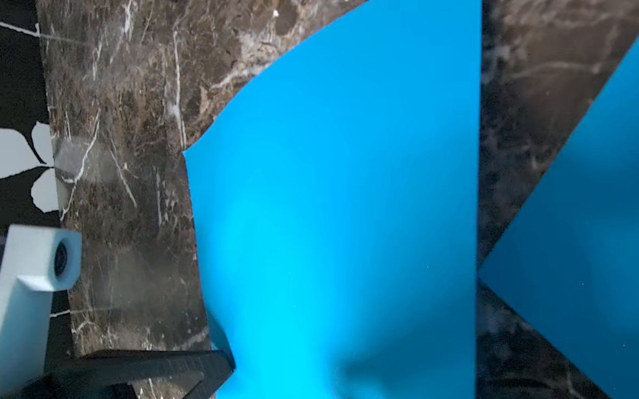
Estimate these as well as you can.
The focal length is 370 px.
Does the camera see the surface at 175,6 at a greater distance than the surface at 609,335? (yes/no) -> yes
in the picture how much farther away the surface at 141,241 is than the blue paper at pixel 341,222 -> approximately 7.6 inches
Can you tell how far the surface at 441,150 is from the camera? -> approximately 4.4 inches
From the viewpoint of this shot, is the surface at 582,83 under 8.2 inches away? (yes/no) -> yes
